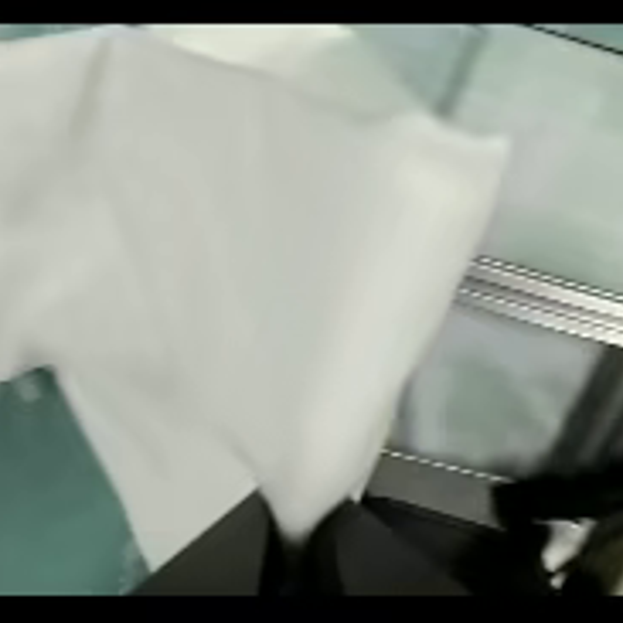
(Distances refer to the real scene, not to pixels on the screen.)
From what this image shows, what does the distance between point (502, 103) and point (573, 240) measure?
7.9 cm

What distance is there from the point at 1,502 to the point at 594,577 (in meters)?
0.37

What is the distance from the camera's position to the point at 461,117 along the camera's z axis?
0.40 meters

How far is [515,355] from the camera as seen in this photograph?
43.4 centimetres

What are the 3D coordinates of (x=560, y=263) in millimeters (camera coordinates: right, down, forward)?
(130, -25, 414)

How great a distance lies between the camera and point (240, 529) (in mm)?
157

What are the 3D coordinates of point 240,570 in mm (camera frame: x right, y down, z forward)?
(-13, 47, 138)

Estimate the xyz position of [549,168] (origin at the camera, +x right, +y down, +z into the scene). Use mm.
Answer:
(119, -72, 400)

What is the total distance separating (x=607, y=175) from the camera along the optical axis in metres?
0.40

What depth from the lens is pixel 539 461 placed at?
0.45 metres

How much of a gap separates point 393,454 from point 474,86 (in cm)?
20.7

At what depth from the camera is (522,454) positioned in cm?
45.2

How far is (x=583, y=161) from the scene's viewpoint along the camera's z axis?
0.40m

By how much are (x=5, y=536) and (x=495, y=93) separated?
390 millimetres

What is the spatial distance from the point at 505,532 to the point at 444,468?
5.7 centimetres

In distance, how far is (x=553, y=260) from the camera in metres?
0.41

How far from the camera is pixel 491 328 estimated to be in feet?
1.41

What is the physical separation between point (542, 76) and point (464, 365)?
0.505ft
